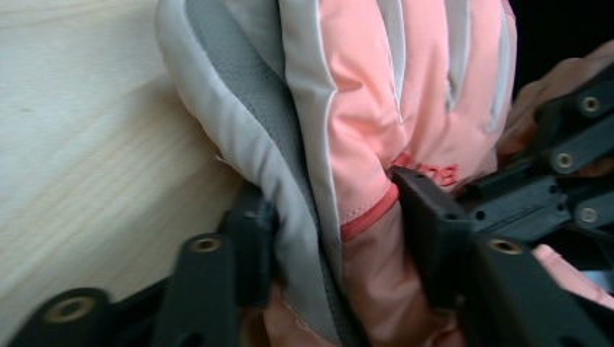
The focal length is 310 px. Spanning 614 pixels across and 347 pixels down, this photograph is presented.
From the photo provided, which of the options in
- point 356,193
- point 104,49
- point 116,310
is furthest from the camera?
point 104,49

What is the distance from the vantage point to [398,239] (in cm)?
8.1

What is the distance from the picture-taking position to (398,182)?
8.7 centimetres

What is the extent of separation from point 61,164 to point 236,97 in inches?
2.02

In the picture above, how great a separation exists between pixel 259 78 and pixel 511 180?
8.8 centimetres

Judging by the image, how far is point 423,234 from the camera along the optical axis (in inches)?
2.90

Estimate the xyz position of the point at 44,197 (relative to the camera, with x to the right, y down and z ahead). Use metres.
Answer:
(-0.066, 0.006, 0.078)

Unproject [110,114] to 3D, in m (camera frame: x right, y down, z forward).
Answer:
(-0.058, -0.017, 0.093)

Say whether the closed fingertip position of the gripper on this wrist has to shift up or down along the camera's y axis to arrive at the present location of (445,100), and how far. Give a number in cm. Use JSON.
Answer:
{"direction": "up", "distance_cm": 3.2}

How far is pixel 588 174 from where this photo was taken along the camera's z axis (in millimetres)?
106

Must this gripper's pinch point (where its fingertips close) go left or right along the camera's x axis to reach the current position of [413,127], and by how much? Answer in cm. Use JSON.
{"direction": "right", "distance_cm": 2.1}

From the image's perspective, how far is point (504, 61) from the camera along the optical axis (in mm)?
114

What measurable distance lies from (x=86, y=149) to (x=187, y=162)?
28mm

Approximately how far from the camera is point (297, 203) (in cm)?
7.7

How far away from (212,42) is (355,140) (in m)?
0.041

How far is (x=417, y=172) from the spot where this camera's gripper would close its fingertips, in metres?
0.032

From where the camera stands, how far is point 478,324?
0.205 ft

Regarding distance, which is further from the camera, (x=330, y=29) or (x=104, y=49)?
(x=104, y=49)

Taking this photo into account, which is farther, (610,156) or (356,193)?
(610,156)

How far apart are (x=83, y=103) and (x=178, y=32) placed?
40 millimetres

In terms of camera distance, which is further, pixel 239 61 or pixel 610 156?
pixel 610 156

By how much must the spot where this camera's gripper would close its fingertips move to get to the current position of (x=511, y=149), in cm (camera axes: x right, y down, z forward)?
(7.2, -1.6, 1.3)

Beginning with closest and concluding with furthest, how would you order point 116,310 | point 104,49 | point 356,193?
point 116,310
point 356,193
point 104,49

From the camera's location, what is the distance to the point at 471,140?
4.30 inches

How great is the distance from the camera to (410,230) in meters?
0.080

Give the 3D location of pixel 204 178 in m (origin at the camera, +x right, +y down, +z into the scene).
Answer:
(-0.034, 0.002, 0.106)

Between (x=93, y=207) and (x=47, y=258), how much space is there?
0.015m
